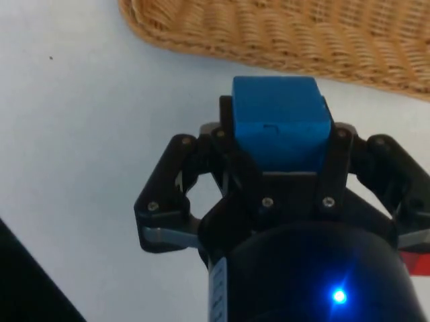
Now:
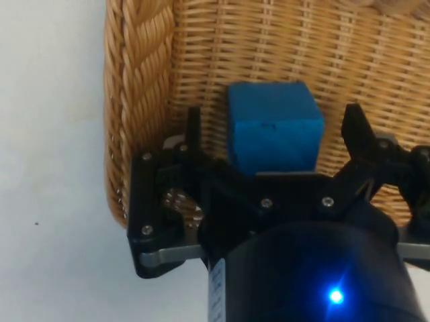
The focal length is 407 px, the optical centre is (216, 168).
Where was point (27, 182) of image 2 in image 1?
[45, 11]
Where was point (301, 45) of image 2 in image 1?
out of view
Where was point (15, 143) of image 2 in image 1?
out of view
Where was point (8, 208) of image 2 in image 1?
[27, 39]
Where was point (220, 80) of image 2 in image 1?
out of view
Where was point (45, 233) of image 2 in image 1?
[59, 70]
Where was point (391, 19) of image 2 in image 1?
out of view
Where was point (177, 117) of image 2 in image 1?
out of view
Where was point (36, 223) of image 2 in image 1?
[50, 58]
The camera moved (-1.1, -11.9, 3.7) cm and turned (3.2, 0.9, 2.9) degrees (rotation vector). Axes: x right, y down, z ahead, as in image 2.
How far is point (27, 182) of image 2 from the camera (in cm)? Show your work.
In image 1: (45, 11)
Lens distortion: small
Without the rotation = (45, 11) rotated by (-3.2, -0.9, -2.9) degrees = (34, 44)
Disparity in y = 44 − 182 = -138 px
Pixels from centre = 44 − 168 = -124 px
Depth = (focal length × move down − pixels from centre × move ahead) / disparity = (407 × (-11.9) − (-124) × 3.7) / (-138) = (-4843.3 − (-458.8)) / (-138) = -4384.5 / (-138) = 31.8 cm
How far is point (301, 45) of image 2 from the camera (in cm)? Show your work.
In image 1: out of view, so can't triangulate
Depth ≈ 25.2 cm
